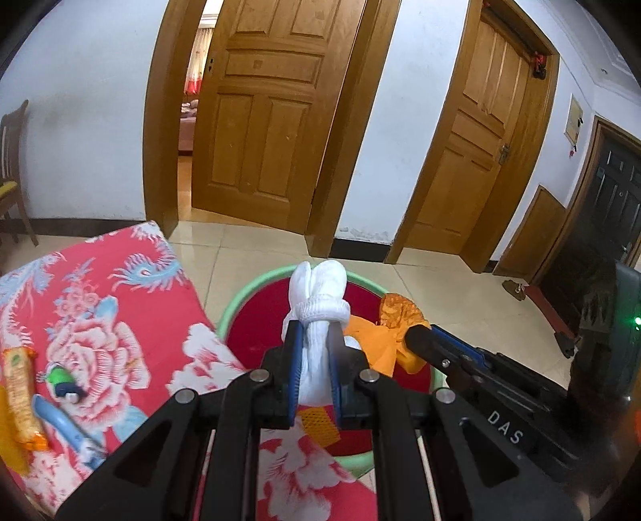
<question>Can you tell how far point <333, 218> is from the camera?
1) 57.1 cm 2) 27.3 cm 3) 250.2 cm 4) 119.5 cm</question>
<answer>4</answer>
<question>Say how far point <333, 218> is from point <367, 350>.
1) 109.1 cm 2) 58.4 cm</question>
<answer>1</answer>
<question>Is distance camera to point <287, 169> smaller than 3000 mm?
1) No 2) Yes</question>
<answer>2</answer>
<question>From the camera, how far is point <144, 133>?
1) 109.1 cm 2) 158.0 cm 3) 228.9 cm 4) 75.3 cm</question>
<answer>4</answer>
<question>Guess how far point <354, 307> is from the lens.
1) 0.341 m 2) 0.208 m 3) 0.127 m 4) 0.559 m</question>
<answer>1</answer>
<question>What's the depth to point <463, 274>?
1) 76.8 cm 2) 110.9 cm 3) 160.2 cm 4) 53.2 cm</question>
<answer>3</answer>
